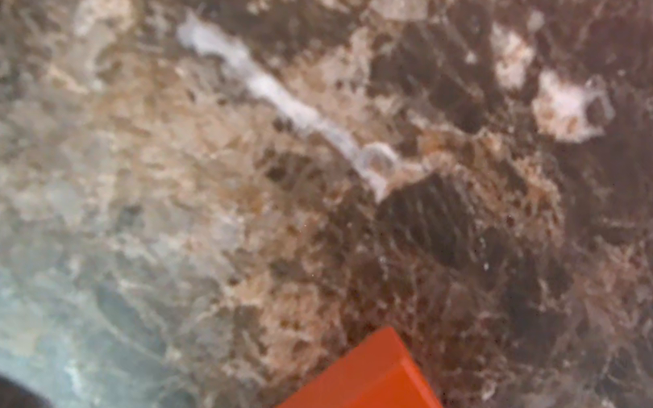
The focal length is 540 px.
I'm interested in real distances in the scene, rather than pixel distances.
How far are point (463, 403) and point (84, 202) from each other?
0.076 m

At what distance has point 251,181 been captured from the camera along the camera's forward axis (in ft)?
0.311

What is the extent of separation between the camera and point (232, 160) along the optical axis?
0.094 meters

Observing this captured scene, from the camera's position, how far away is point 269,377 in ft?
0.332

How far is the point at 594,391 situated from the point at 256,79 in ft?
0.294

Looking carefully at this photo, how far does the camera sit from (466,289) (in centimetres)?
10.2

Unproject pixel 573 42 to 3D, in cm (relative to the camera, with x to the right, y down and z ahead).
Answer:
(4.7, -2.8, 9.5)

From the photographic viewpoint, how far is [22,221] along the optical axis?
0.304 feet

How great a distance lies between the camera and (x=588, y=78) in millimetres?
97

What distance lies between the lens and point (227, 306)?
0.098 meters

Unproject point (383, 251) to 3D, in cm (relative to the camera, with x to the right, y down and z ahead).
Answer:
(1.1, 0.8, 9.9)

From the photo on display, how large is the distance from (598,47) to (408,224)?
4.8 cm

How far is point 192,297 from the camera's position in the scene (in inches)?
3.83

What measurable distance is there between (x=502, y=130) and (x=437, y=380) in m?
0.047

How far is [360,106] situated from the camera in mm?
94

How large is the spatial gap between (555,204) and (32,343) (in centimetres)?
9.3

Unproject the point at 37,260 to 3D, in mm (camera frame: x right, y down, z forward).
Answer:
(-44, 8, 94)

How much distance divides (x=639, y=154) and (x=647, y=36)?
0.071 feet
